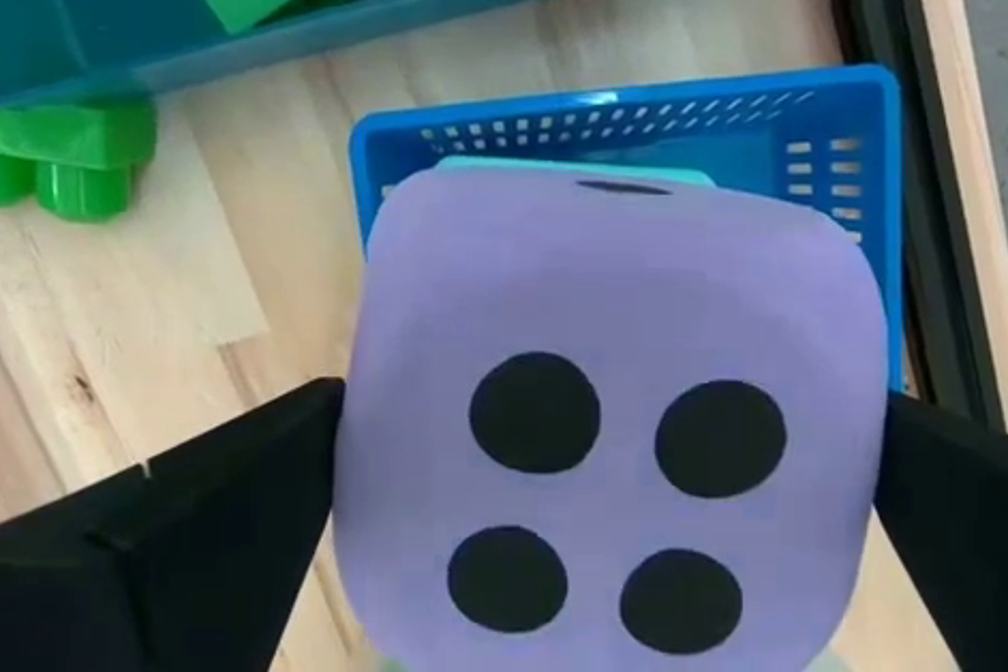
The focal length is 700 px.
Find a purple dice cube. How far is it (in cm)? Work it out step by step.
Location: (602, 448)
Opposite edges: (345, 408), (881, 446)
Size in pixels = sqrt((881 - 345)^2 + (446 - 408)^2) = 537 px
True size: about 7.2 cm
Distance = focal length * true size / size in pixels = 700 * 7.2 / 537 = 9.4 cm
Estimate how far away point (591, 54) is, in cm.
24.3
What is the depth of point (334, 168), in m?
0.25
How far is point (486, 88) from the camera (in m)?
0.24
